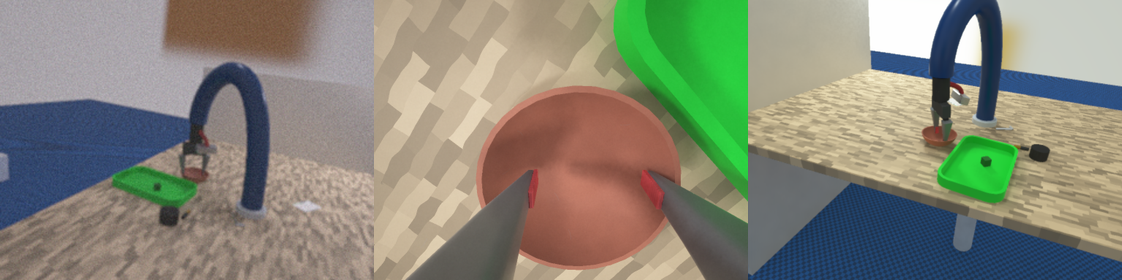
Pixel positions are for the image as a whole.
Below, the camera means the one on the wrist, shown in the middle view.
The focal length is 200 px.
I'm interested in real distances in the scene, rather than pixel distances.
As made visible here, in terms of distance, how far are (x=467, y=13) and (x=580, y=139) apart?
9.8cm

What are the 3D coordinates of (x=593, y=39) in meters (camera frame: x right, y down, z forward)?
(0.019, -0.059, 0.114)

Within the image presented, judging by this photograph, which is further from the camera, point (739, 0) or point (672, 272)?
point (672, 272)

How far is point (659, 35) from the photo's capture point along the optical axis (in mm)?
110

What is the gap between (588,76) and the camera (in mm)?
120

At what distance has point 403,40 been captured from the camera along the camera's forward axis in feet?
0.380

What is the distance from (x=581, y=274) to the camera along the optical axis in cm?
16.1

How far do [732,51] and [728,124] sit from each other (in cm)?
4.3

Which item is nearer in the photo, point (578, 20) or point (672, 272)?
point (578, 20)

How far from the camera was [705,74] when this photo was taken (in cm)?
11.5

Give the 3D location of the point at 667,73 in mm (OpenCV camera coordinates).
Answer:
(51, -32, 94)

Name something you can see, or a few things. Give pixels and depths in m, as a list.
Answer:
- bowl (581, 173): 0.133 m

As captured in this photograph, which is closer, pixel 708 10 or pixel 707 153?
pixel 708 10

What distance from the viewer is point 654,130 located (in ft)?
0.324

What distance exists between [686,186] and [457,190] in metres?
0.164

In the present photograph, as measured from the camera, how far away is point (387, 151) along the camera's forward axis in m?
0.135

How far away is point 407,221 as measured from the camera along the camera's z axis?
0.492ft

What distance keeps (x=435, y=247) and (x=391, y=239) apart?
0.034 meters
